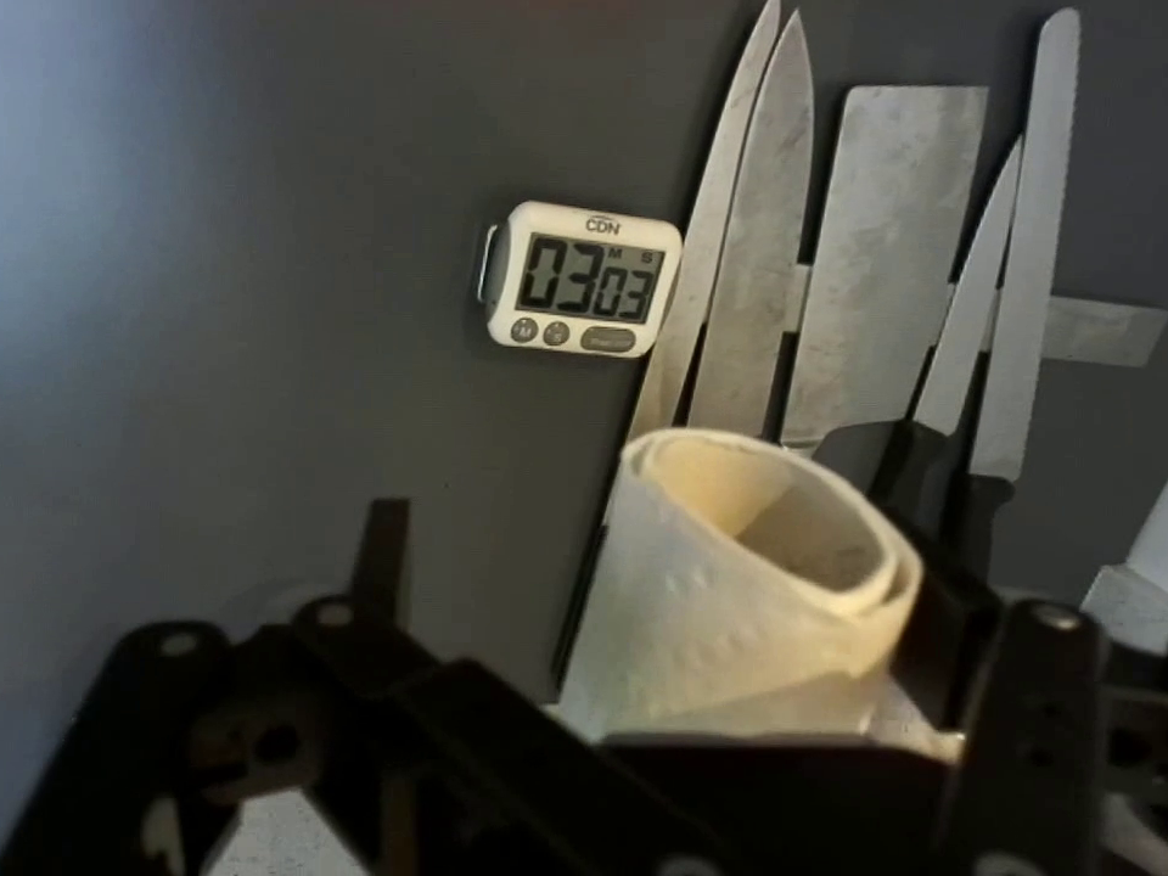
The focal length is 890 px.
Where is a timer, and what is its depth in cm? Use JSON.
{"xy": [584, 280], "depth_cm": 38.4}
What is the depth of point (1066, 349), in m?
0.487
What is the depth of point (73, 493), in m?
0.400
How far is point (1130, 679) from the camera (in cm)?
11.3
